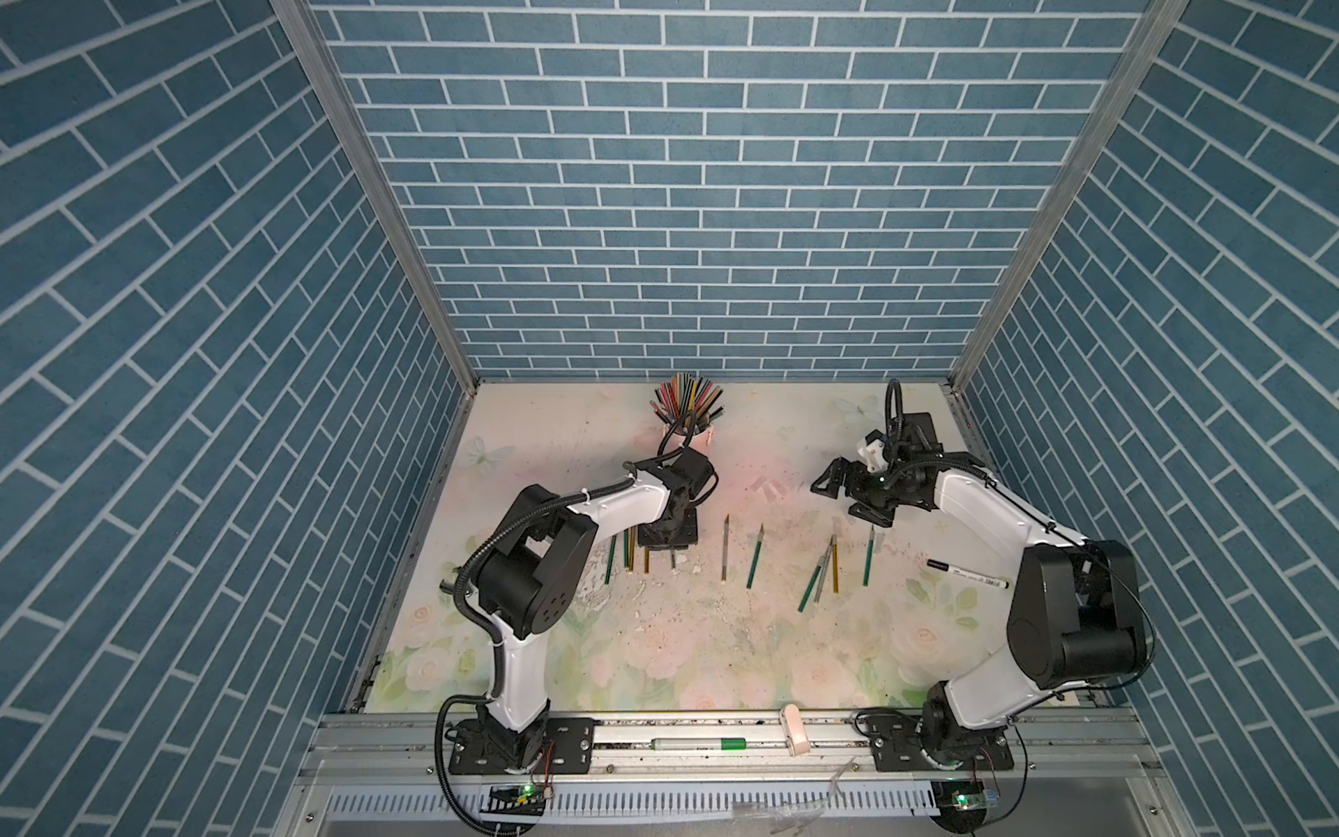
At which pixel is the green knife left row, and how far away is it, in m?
(761, 531), 0.983 m
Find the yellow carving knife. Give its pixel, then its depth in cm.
(837, 548), 95.7 cm
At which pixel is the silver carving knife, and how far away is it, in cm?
(820, 583), 91.6 cm
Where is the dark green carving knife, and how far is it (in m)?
(811, 583), 0.915 m
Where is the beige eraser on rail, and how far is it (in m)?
(800, 743), 0.741 m
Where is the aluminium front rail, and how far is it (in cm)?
(659, 772), 73.9 cm
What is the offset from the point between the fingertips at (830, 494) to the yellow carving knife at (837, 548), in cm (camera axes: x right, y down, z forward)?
2.3, 10.6, 3.6
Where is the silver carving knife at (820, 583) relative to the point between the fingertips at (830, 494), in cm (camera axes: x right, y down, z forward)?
-1.9, 15.9, -0.5
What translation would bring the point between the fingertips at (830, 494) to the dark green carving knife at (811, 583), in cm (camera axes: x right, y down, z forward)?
-3.5, 15.8, -0.6
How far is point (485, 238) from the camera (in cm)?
98.9
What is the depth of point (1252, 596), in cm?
61.4
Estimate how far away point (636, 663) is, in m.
0.83
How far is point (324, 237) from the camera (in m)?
0.79
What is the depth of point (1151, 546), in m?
0.75
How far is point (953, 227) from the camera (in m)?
0.97
